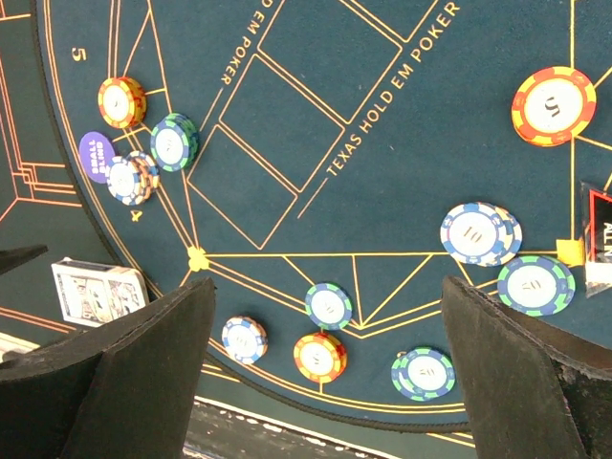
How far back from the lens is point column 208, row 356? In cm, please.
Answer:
About 40.1 cm.
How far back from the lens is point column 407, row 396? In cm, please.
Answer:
About 31.6 cm.
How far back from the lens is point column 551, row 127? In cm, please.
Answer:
About 21.6 cm.
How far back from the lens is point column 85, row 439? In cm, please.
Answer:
About 7.4 cm.
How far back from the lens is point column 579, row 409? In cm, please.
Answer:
About 6.3 cm.
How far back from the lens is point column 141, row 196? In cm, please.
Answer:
About 37.1 cm.
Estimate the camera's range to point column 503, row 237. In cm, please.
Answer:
25.0 cm or so.
